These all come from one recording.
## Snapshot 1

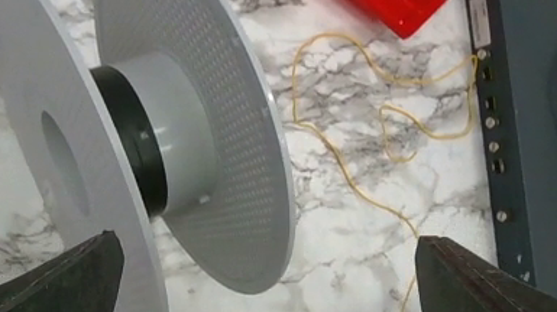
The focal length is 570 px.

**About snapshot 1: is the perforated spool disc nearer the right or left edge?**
left

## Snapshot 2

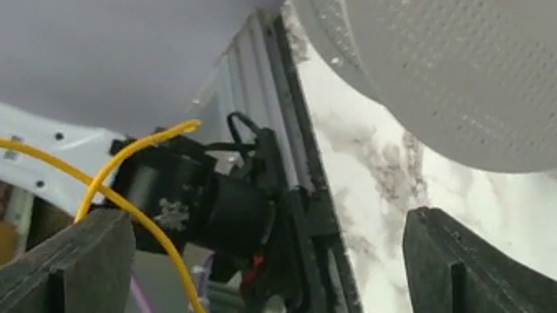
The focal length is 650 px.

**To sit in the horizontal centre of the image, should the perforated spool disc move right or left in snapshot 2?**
left

